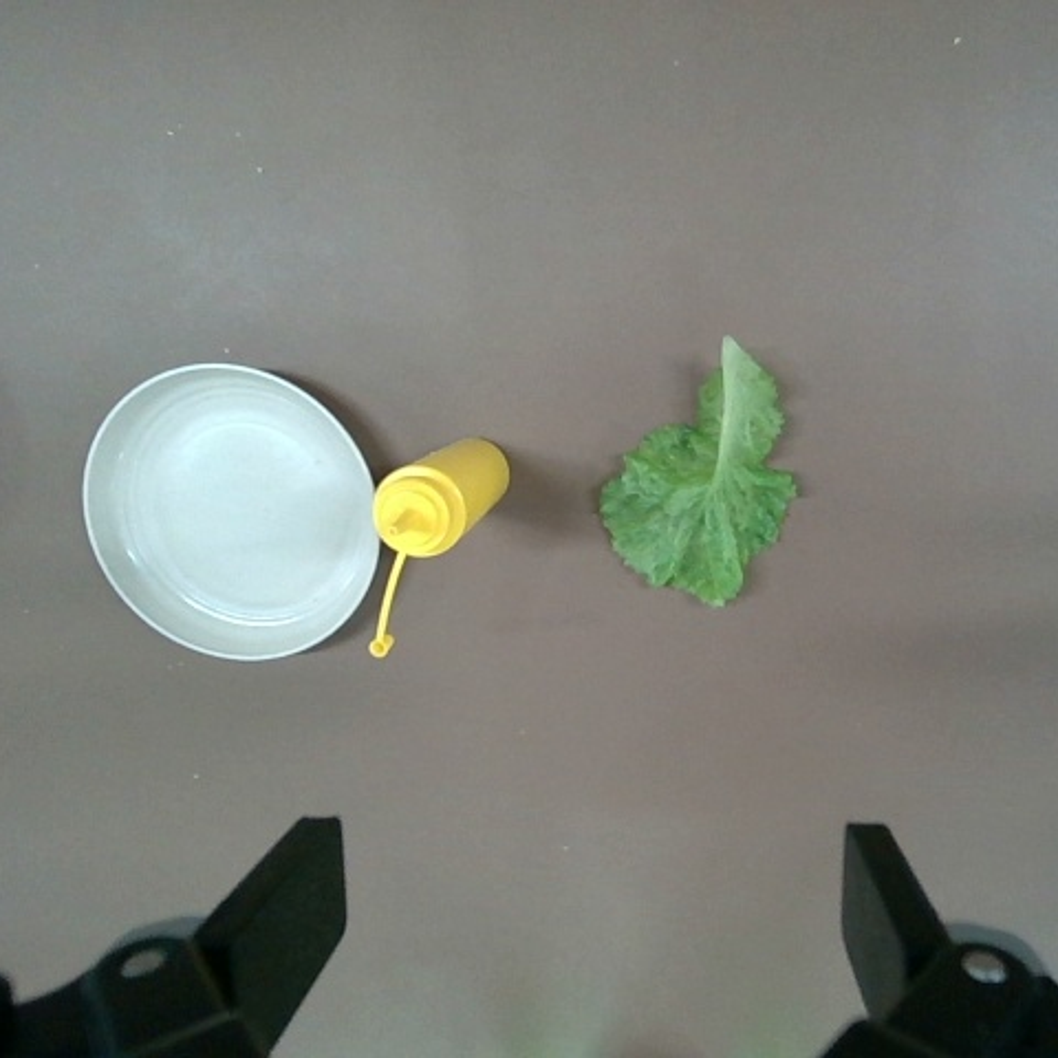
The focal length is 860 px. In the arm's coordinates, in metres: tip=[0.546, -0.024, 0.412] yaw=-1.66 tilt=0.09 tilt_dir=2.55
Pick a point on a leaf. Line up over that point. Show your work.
Leaf: pixel (693, 505)
Spot straight below the gripper: (661, 507)
Error right in the picture ≈ 0.021 m
Error up in the picture ≈ 0.002 m
Picture right, in the arm's axes = (cos(yaw), sin(yaw)) = (cos(-1.66), sin(-1.66)) = (-0.089, -0.996)
Picture up, in the arm's axes = (-sin(yaw), cos(yaw)) = (0.996, -0.089)
Move = error right × picture right + error up × picture up = 0.021 × (-0.089, -0.996) + 0.002 × (0.996, -0.089) = (0.000, -0.021) m
New position = tip + move = (0.546, -0.024) + (0.000, -0.021) = (0.546, -0.045) m
Distance to move = √(0.000² + (-0.021)²) = 0.021 m
Lined up before the move (within 0.02 m)? 0.021 ≥ 0.02, so no
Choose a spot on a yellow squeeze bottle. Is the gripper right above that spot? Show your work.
Yellow squeeze bottle: pixel (435, 497)
Spot straight below the gripper: (661, 507)
Error right in the picture ≈ -0.107 m
Error up in the picture ≈ 0.028 m
Picture right, in the arm's axes = (cos(yaw), sin(yaw)) = (cos(-1.66), sin(-1.66)) = (-0.089, -0.996)
Picture up, in the arm's axes = (-sin(yaw), cos(yaw)) = (0.996, -0.089)
Move = error right × picture right + error up × picture up = -0.107 × (-0.089, -0.996) + 0.028 × (0.996, -0.089) = (0.037, 0.104) m
New position = tip + move = (0.546, -0.024) + (0.037, 0.104) = (0.583, 0.080) m
Distance to move = √(0.037² + 0.104²) = 0.110 m
Lined up (within 0.02 m)? 0.110 ≥ 0.02, so no
